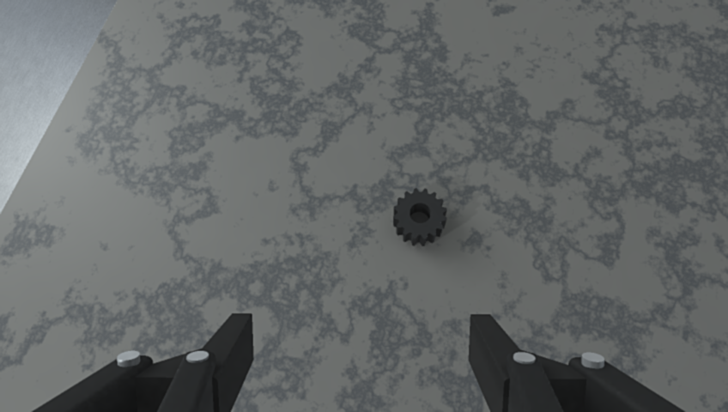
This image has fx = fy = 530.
To aim at the gear at 421,206, where should the TCP go, across and up or down, in cm? A rough figure will do. Positive means right and up. Answer: (+4, +0)
Distance the end effector must still advance to draw level with the gear at 421,206, in cm? A rough figure will do. Answer: 18
What is the surface at 533,28's position relative to the fingertips, in the tool frame, in cm? A rough figure will do. Use signs: + is right and up and forward. Answer: (+12, +12, +26)
How far should I advance the hand so its fingertips are level with the surface at 41,200, in cm? A rough figure will do. Answer: 21
